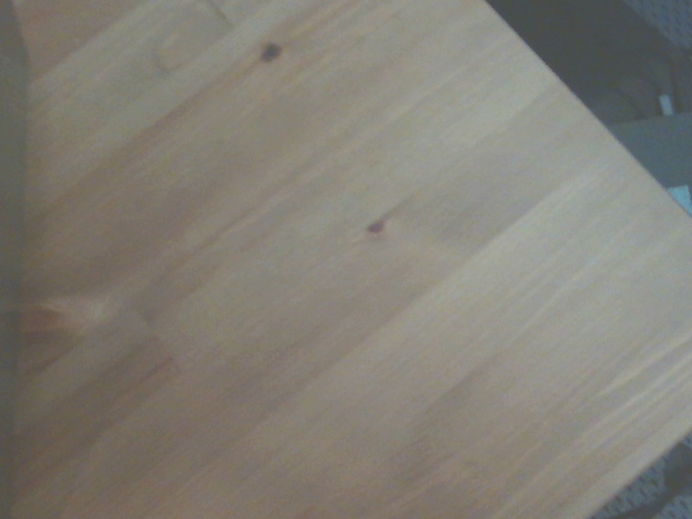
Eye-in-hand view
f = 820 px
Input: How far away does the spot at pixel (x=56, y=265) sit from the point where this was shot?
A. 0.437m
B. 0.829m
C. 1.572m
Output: A
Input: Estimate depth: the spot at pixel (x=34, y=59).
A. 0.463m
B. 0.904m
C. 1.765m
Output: A
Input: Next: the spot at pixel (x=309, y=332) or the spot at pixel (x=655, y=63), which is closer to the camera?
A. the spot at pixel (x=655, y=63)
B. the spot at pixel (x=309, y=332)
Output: B
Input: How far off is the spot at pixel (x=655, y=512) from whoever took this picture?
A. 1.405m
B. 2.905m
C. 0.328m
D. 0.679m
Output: A
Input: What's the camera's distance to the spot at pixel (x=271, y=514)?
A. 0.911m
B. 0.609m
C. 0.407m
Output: C
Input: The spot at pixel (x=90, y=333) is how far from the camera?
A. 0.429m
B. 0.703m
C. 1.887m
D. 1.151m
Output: A
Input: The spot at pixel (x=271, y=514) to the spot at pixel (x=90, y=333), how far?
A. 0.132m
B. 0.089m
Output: A
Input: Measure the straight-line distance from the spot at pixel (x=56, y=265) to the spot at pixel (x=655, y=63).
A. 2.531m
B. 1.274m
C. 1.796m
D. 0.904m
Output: B
